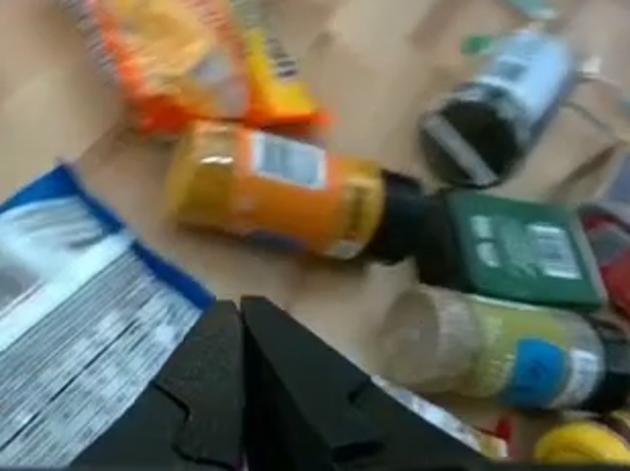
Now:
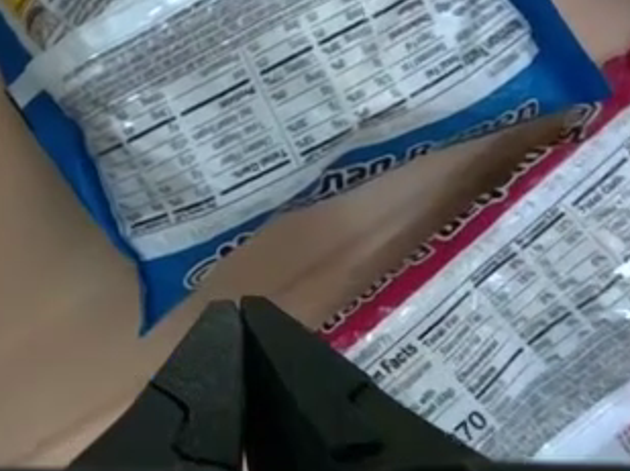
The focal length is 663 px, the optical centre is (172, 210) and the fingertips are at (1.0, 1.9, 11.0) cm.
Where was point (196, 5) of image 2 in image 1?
out of view
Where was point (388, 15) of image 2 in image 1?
[123, 338]
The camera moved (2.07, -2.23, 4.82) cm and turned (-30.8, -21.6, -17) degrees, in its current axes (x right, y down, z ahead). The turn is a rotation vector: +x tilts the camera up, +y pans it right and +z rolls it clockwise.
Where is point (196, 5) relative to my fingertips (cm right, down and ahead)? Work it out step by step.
Same point in image 1: out of view, so can't triangulate
Estimated depth ≈ 16.0 cm
Right of the camera = (x − centre x) × depth / focal length = (196 − 172) × 16.0 / 663 = 0.6 cm
Down from the camera = (y − centre y) × depth / focal length = (5 − 210) × 16.0 / 663 = -4.9 cm
Offset = (right, down, depth) − fingertips = (0.6, -4.9, 16.0) − (1.0, 1.9, 11.0) = (-0.4, -6.8, 5.0) cm
Would the fingertips close on that exact spot? no
